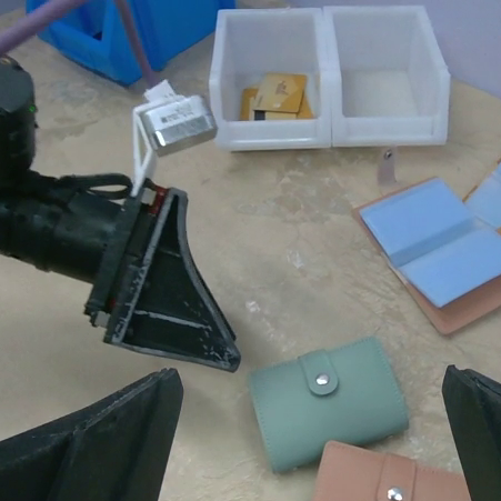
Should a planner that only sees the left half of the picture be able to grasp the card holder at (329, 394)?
no

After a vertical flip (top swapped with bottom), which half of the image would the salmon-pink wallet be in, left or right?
right

